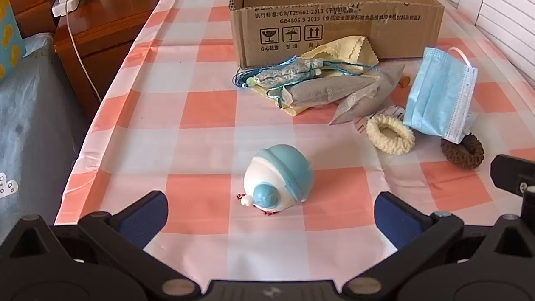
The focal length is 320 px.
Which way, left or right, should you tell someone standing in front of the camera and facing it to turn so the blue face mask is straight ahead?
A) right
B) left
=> B
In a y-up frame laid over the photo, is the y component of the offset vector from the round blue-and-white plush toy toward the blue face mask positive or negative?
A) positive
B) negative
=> A
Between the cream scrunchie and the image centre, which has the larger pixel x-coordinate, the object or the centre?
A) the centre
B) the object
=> B
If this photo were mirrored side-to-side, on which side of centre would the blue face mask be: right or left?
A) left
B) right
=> A
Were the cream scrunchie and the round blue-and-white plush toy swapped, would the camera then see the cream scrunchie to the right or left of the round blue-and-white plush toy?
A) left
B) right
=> A
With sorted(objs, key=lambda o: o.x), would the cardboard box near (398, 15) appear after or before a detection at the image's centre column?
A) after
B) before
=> A
